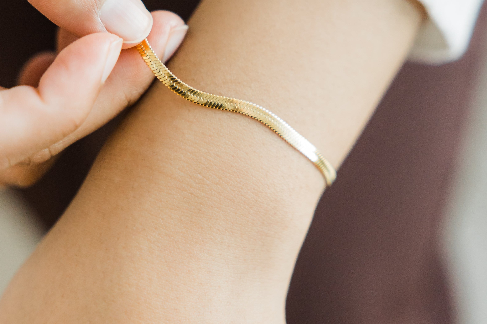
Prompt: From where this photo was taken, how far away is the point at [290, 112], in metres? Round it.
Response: 0.19m

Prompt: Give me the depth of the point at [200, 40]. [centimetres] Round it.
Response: 20cm

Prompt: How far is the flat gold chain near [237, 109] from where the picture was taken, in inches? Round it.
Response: 7in

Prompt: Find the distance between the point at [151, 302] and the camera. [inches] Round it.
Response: 7in

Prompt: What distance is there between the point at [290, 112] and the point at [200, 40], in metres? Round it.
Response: 0.03m

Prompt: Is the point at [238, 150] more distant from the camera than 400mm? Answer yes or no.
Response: No

